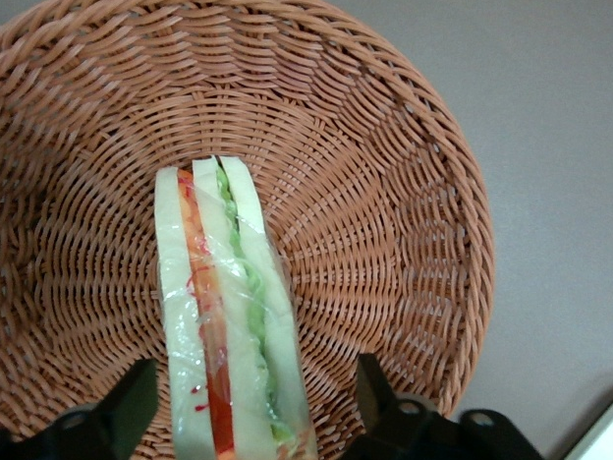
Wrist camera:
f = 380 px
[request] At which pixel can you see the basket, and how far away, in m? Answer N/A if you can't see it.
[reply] 387,211, 0.234 meters
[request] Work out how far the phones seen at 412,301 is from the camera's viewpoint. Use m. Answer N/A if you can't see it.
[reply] N/A
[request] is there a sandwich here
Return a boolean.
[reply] True
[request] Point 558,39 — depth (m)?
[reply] About 0.240 meters
